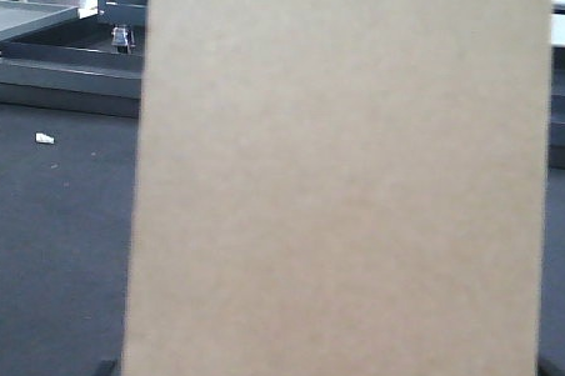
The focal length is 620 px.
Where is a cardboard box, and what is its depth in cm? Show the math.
Position in the image: (336, 237)
Opposite edges: (133, 239), (540, 260)
Size in pixels = √((540 − 133)² + (260 − 239)²) = 408 px
Actual size ≈ 5.6 cm
Depth = focal length × actual size ÷ size in pixels = 620 × 5.6 ÷ 408 = 8.5 cm
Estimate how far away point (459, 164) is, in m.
0.085
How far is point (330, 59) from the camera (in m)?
0.086
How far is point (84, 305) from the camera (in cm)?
67.4
